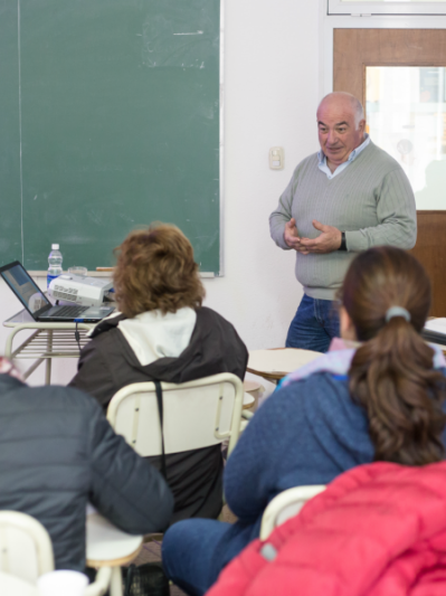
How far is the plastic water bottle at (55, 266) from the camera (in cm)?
405.9
